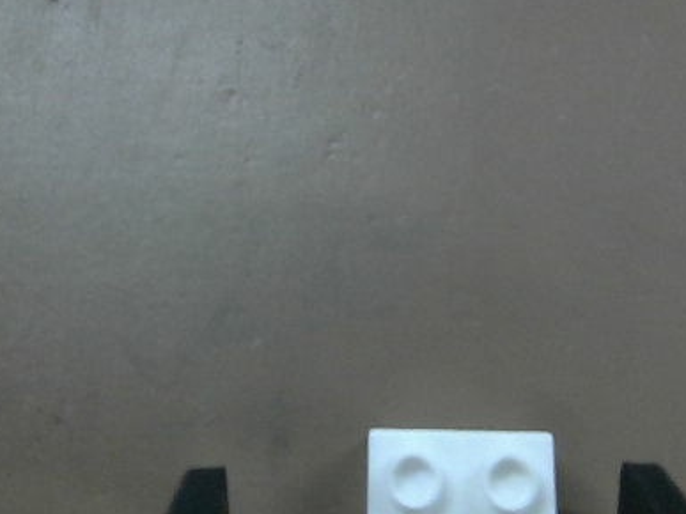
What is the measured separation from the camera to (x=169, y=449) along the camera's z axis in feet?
0.545

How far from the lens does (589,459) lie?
0.160m

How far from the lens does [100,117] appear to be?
18.3 cm

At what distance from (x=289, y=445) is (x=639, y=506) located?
6.5 centimetres

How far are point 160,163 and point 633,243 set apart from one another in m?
0.101

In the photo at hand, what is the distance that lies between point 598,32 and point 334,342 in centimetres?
8.9

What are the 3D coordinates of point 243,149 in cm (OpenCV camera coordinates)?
(-2.2, -2.3, 17.8)

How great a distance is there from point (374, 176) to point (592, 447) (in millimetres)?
69

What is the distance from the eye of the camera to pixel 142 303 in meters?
0.173

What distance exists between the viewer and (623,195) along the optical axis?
0.170 meters

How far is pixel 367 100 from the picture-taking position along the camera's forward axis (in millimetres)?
179

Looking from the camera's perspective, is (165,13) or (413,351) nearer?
(413,351)

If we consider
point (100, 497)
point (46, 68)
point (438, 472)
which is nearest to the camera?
point (438, 472)

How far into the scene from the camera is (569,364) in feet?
0.538

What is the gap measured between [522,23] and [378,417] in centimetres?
9.1

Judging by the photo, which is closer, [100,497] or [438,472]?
[438,472]

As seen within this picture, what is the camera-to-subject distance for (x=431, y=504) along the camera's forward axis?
0.453ft

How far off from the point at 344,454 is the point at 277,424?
0.015 meters

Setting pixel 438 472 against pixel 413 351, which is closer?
pixel 438 472

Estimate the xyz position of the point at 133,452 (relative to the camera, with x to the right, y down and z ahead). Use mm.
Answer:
(-41, 39, 166)

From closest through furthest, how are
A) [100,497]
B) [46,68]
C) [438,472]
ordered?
1. [438,472]
2. [100,497]
3. [46,68]

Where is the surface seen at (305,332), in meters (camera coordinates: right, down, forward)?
(-0.008, 0.015, 0.169)

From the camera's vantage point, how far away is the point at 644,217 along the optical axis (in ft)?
0.555
